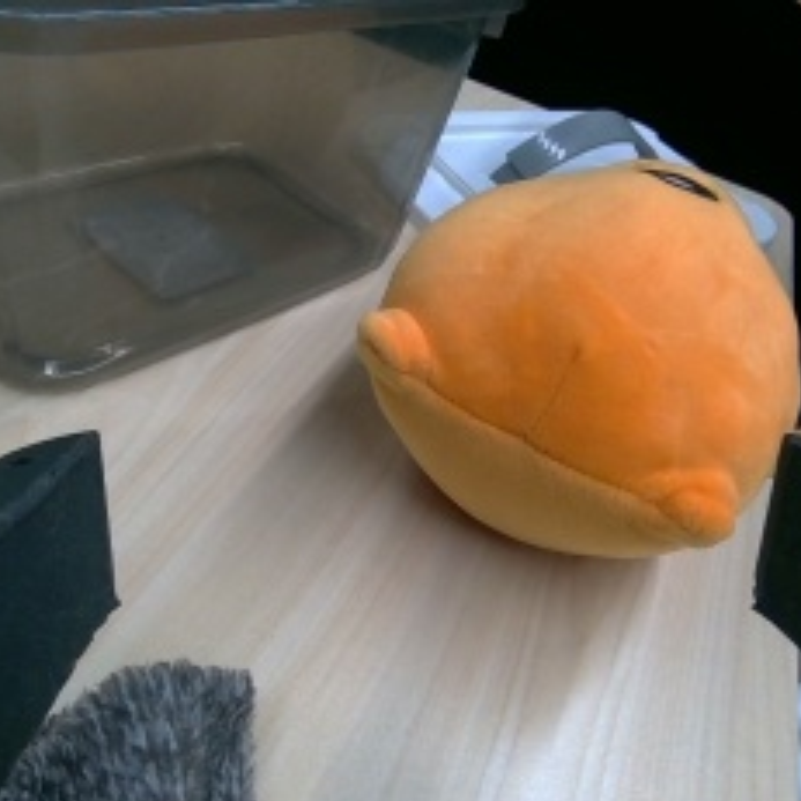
Is the plush toy's width under 30 centimeters? (yes/no) yes
Can you tell me whether the grey felt cloth or the plush toy is closer to the camera? the grey felt cloth
Judging from the image, how far is the plush toy @ (x=594, y=355) from the grey felt cloth @ (x=136, y=757)? 13.8 centimeters
